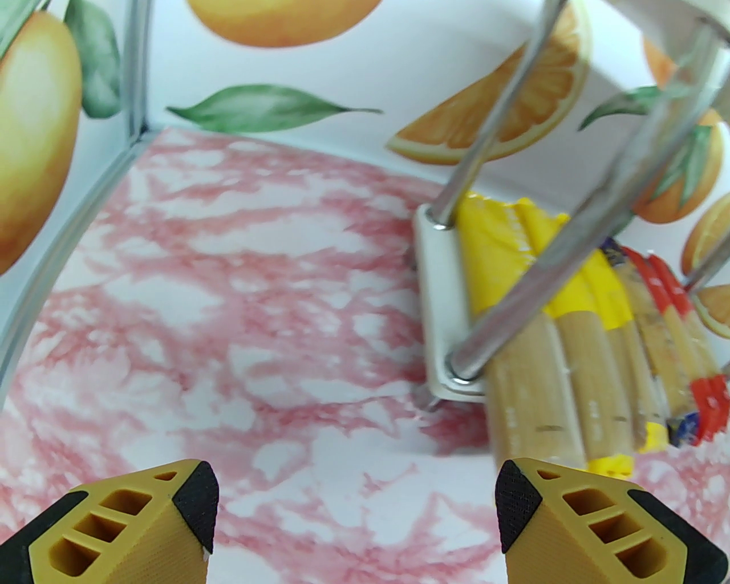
Estimate the distance between the camera and the chrome shelf legs seen at x=514, y=307. (Unit: millimeters) Answer in a sentence. Answer: In camera coordinates, the chrome shelf legs seen at x=514, y=307 have a depth of 192 millimeters.
Would you say the spot at pixel x=208, y=515 is behind the spot at pixel x=349, y=465, depth-wise, from the camera's view? True or false? Answer: False
I'd like the distance from the camera to the spot at pixel x=384, y=108. (Unit: millimeters) Answer in a sentence. Answer: The depth at the spot at pixel x=384, y=108 is 480 millimeters.
Estimate depth: the spot at pixel x=342, y=497. (Unit: millimeters) Answer in a sentence. Answer: The spot at pixel x=342, y=497 lies at roughly 250 millimeters from the camera.
